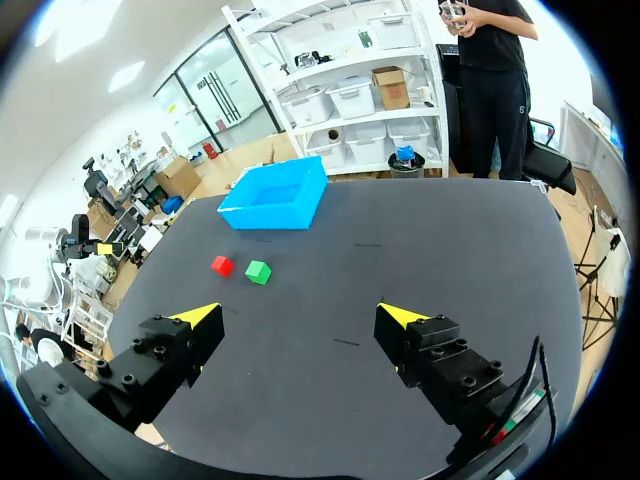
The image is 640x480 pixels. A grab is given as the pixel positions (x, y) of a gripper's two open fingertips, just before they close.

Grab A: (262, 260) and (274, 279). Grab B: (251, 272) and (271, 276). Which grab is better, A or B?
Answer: B

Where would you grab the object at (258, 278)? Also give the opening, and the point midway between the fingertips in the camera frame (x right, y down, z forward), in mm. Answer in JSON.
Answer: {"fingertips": [[245, 280], [271, 282]], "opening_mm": 61, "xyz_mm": [-90, 85, 364]}

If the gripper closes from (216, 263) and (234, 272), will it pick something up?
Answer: Yes

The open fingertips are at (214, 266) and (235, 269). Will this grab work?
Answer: Yes

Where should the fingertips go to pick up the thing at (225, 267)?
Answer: [[216, 277], [233, 257]]

